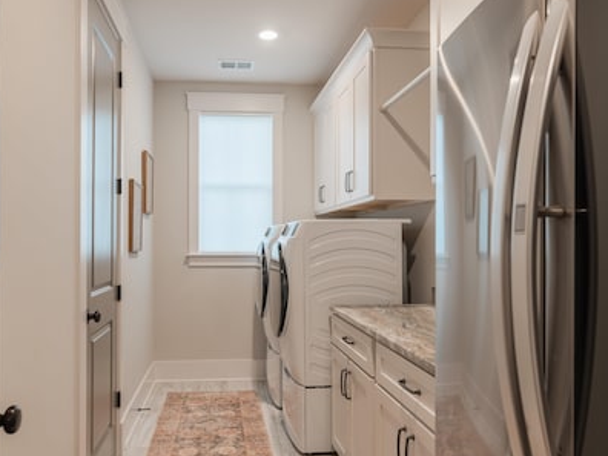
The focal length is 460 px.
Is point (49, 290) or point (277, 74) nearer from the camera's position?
point (49, 290)

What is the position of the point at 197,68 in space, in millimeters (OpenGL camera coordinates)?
(-938, 1380, -3942)

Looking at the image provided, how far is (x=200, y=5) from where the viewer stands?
2.91 metres

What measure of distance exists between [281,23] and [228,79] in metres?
1.17

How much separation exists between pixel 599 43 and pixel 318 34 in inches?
117

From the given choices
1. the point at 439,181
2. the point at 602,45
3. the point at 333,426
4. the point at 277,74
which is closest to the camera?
the point at 602,45

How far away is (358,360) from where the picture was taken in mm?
2237

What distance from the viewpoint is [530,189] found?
724 mm

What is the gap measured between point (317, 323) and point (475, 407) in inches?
72.5

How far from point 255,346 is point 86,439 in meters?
2.41

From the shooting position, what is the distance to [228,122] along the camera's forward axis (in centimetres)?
437

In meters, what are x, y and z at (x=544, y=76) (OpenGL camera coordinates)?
(0.35, 0.22, -0.73)

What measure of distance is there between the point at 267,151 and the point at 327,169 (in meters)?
0.83

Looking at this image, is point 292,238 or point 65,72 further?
point 292,238

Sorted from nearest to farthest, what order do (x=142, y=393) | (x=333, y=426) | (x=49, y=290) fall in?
(x=49, y=290) → (x=333, y=426) → (x=142, y=393)

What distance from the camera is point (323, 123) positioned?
403 cm

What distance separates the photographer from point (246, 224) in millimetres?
4394

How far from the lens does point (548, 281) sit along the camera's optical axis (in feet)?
2.41

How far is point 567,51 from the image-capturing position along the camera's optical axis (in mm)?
734

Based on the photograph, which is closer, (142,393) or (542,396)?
(542,396)

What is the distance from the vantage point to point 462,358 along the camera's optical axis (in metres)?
1.01

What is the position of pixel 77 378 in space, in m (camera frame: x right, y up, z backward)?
(-0.99, -0.66, -1.87)

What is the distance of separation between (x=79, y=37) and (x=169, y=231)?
2.44 meters
